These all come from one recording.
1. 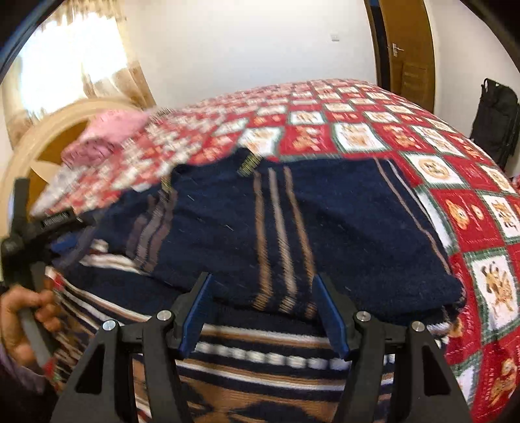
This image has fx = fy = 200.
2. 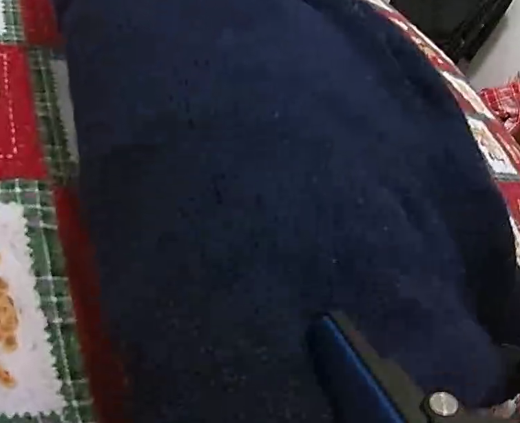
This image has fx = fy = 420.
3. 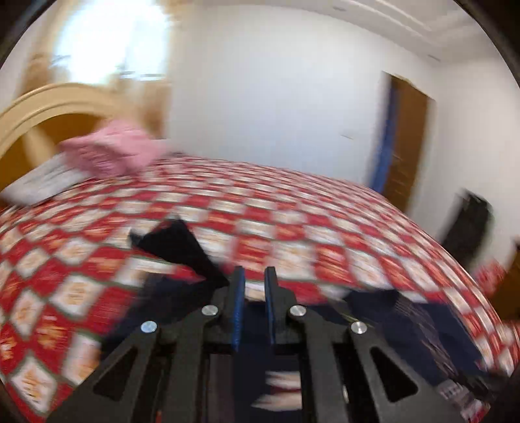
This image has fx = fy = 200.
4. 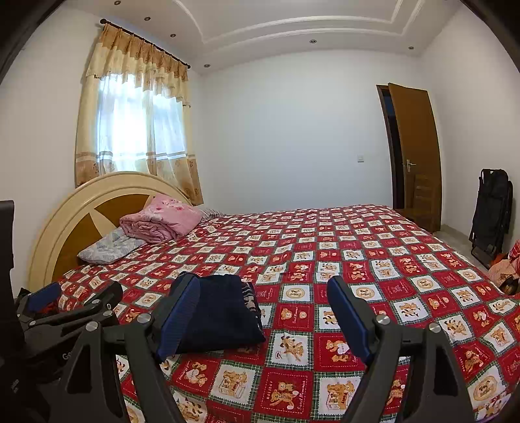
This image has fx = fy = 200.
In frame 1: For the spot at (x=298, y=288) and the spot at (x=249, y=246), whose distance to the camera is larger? The spot at (x=249, y=246)
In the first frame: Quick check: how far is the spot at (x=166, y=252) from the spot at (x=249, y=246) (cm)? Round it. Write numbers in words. Eight centimetres
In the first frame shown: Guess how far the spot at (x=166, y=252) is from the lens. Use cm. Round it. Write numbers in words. Eighteen centimetres
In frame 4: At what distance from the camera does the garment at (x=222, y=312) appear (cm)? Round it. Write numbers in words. Forty-one centimetres
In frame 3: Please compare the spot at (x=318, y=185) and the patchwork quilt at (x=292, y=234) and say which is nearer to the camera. The patchwork quilt at (x=292, y=234)
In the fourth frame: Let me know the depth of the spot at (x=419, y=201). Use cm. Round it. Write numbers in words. One hundred eighty-nine centimetres
